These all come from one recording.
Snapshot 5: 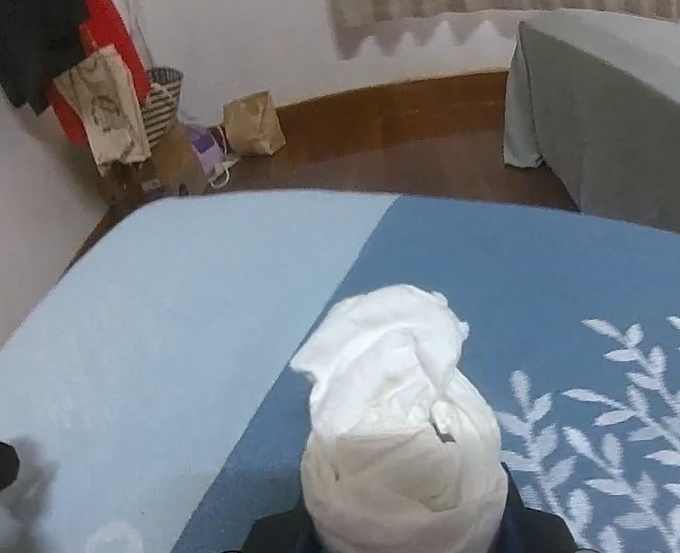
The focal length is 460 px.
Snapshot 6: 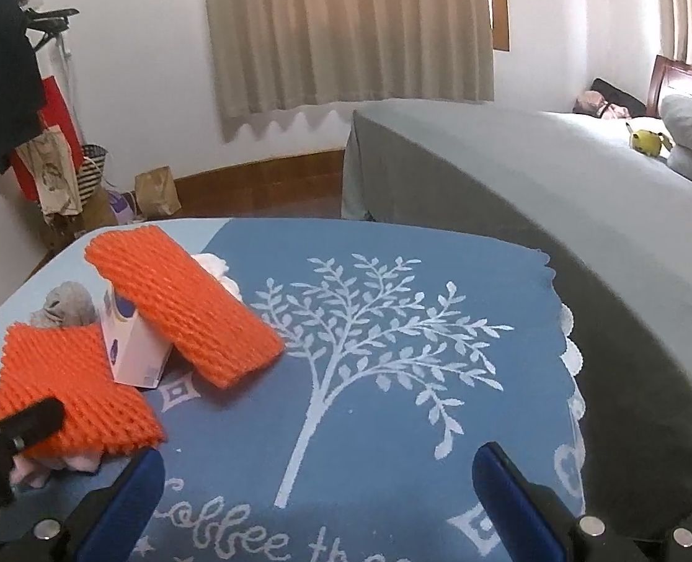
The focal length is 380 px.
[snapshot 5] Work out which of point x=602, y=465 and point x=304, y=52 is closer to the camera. Point x=602, y=465.
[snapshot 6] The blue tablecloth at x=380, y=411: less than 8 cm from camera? No.
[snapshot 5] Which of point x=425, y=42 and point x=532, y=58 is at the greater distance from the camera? Point x=425, y=42.
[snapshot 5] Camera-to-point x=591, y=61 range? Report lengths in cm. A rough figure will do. 82 cm.
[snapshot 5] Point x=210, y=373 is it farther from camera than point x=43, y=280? No.
